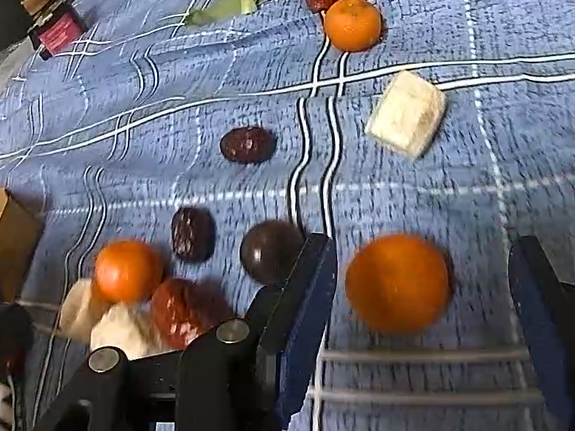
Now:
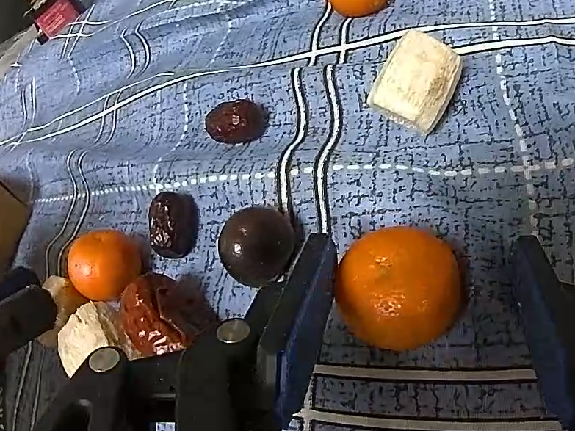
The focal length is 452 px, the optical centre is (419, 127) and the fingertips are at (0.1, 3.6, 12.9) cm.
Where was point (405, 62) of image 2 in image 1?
[397, 99]
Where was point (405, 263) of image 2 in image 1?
[399, 265]
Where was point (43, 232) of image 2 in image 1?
[59, 242]
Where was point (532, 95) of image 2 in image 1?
[504, 127]
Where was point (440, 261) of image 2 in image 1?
[427, 263]
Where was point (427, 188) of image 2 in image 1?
[416, 203]
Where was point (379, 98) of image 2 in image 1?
[375, 129]
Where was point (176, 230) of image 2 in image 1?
[197, 240]
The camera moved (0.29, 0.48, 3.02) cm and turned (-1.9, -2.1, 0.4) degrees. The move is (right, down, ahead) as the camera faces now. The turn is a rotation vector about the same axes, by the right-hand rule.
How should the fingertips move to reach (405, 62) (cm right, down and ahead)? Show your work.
In image 1: (397, 99)
Lens distortion: small
With the camera's turn undone = (397, 99) rotated by (1.9, 2.1, -0.4) degrees = (413, 84)
Disparity in y = 84 - 62 = 22 px
Pixels from centre = 84 - 127 = -43 px
Depth = (focal length * move down - pixels from centre * move ahead) / disparity = (452 * 0.48 - (-43) * 3.02) / 22 = (216.96 - (-129.86)) / 22 = 346.82 / 22 = 15.8 cm
Right of the camera = (x - centre x) * depth / focal length = (405 - 419) * 15.8 / 452 = -0.5 cm
Down from the camera = (y - centre y) * depth / focal length = (62 - 127) * 15.8 / 452 = -2.3 cm
From the fingertips = (right, down, depth) - fingertips = (-0.5, -2.3, 15.8) - (0.1, 3.6, 12.9) = (-0.6, -5.9, 2.9) cm
Would closing now pinch that exact spot? no
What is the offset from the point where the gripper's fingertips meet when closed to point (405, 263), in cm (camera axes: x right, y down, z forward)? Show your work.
In image 1: (399, 265)
Lens distortion: small
With the camera's turn undone = (399, 265) rotated by (1.9, 2.1, -0.4) degrees = (417, 249)
Disparity in y = 249 - 263 = -14 px
Pixels from centre = 249 - 127 = 122 px
Depth = (focal length * move down - pixels from centre * move ahead) / disparity = (452 * 0.48 - 122 * 3.02) / (-14) = (216.96 - 368.44) / (-14) = -151.48 / (-14) = 10.8 cm
Right of the camera ≈ -0.4 cm
Down from the camera ≈ 3.4 cm
From the fingertips = (right, down, depth) - fingertips = (-0.4, 3.4, 10.8) - (0.1, 3.6, 12.9) = (-0.5, -0.2, -2.1) cm
Would closing now pinch that exact spot? yes
